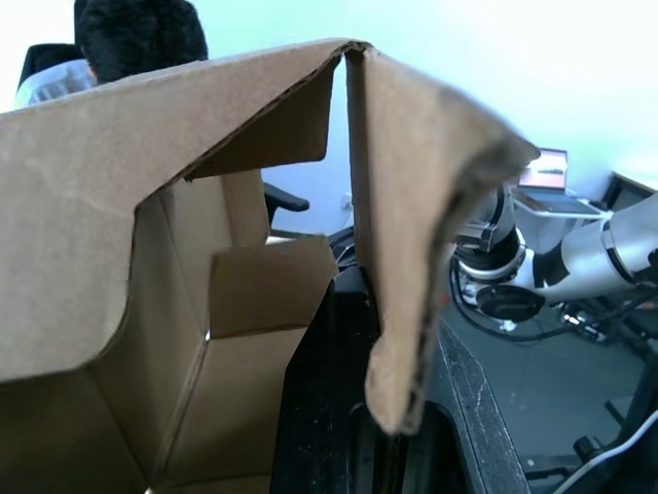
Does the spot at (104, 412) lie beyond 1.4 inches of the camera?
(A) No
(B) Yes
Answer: (B) Yes
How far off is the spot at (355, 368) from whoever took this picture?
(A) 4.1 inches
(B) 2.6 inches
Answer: (B) 2.6 inches
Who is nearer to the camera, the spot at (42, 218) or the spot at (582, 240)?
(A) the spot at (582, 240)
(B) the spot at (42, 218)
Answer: (B) the spot at (42, 218)
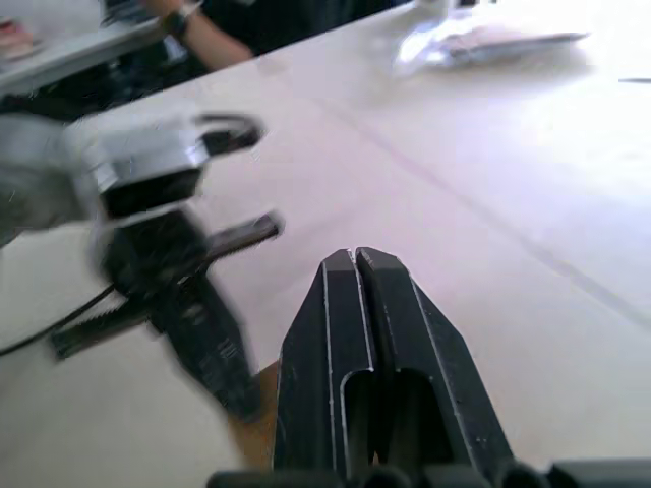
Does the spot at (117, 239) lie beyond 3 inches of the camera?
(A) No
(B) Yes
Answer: (B) Yes
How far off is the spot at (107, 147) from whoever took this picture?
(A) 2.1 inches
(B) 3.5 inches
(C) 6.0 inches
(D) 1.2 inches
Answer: (C) 6.0 inches
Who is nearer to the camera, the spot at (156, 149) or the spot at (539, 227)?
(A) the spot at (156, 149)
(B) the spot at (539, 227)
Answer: (A) the spot at (156, 149)
